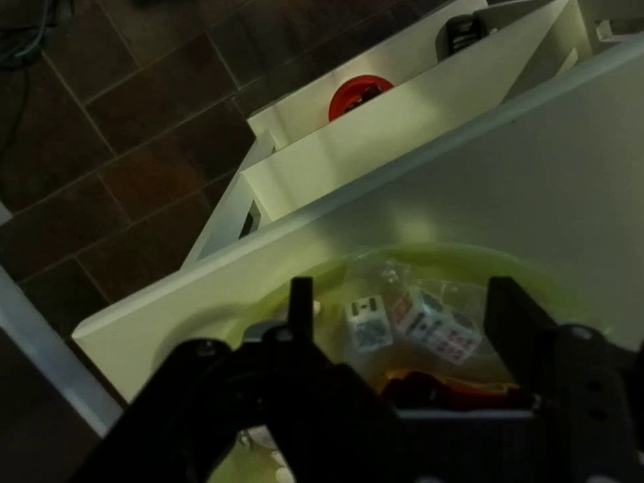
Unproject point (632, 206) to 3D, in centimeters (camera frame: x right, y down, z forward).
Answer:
(12.2, -1.4, 19.6)

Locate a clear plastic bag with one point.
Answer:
[431, 321]

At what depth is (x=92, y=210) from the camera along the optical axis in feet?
3.307

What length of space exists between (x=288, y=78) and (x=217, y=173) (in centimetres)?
23.5

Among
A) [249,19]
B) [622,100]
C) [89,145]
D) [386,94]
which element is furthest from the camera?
[89,145]

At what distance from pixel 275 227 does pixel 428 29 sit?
2.265ft

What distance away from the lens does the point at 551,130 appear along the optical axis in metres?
0.184

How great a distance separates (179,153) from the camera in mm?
983

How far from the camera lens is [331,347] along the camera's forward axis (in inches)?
8.28

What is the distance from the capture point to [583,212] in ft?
0.646

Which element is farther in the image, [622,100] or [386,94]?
[386,94]

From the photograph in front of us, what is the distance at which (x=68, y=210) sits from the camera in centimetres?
101.1

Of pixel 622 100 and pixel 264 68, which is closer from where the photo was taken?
pixel 622 100

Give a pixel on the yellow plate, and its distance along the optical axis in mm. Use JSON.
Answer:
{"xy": [477, 258], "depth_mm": 198}

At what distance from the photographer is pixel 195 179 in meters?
0.979

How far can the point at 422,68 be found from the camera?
800 mm

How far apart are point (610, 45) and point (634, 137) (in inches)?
13.27

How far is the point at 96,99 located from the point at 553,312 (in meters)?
1.030

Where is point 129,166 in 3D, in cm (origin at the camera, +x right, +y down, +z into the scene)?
(-38.7, -15.0, 98.1)
